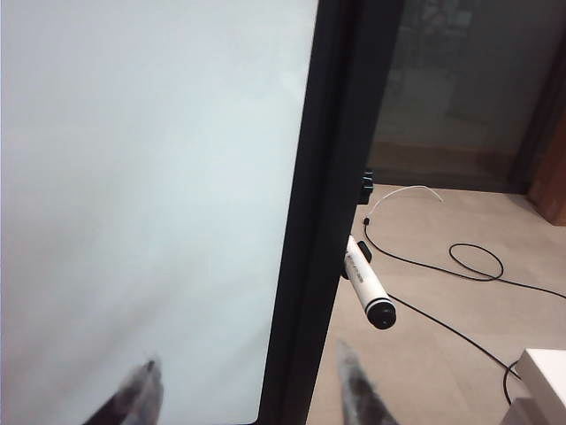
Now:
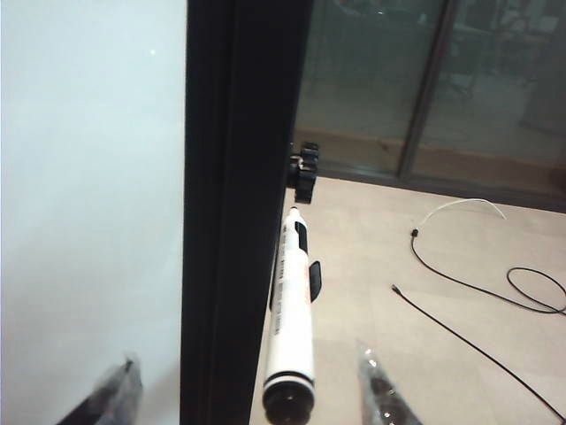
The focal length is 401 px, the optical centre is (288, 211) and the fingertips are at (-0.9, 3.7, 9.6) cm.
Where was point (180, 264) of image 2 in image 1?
[282, 249]
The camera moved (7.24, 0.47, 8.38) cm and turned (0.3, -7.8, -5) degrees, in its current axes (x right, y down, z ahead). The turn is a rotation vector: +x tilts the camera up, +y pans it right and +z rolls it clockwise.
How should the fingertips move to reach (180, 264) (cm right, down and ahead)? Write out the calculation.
Match in image 1: (282, 249)
Lens distortion: small
With the camera's turn undone = (282, 249) rotated by (-0.3, 7.8, 5) degrees = (333, 253)
Disparity in x = 333 - 180 = 153 px
Pixels from centre = 333 - 288 = 45 px
Depth = (focal length * move right - pixels from centre * move ahead) / disparity = (401 * 7.24 - 45 * 8.38) / 153 = (2903.24 - 377.1) / 153 = 2526.14 / 153 = 16.5 cm
Right of the camera = (x - centre x) * depth / focal length = (180 - 288) * 16.5 / 401 = -4.4 cm
Down from the camera = (y - centre y) * depth / focal length = (264 - 211) * 16.5 / 401 = 2.2 cm
Offset = (right, down, depth) - fingertips = (-4.4, 2.2, 16.5) - (-0.9, 3.7, 9.6) = (-3.5, -1.5, 6.9) cm
Between the fingers? no
